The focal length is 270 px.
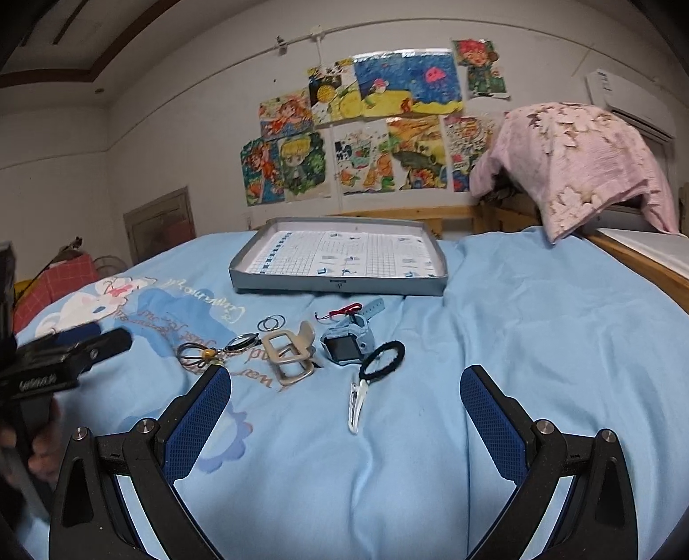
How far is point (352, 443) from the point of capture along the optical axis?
166 millimetres

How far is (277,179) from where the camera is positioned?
1370 mm

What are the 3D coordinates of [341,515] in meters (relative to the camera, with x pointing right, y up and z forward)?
(-0.001, -0.127, 0.107)

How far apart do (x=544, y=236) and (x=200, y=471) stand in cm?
61.8

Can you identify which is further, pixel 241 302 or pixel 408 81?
pixel 408 81

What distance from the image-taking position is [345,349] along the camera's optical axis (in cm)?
27.5

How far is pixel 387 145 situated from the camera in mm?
1184

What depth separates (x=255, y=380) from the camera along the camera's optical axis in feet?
0.778

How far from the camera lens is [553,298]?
243 mm

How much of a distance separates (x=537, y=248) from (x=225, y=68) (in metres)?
1.846

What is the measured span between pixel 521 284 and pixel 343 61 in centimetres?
138.0

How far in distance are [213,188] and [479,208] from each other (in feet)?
4.895

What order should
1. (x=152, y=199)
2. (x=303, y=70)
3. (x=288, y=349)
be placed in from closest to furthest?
1. (x=288, y=349)
2. (x=303, y=70)
3. (x=152, y=199)

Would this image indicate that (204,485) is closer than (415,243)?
Yes

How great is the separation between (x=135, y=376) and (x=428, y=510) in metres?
0.308

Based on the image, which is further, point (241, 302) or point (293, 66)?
point (293, 66)

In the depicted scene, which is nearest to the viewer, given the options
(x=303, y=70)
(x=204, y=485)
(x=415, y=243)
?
(x=204, y=485)

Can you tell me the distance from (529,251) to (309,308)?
0.389 metres

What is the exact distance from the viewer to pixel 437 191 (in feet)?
3.931

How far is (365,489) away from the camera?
0.412ft

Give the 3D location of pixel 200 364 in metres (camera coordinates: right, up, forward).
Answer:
(-0.168, -0.097, 0.276)

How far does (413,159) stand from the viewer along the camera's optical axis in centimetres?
117.8

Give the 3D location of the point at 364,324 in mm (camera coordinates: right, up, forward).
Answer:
(23, -50, 308)
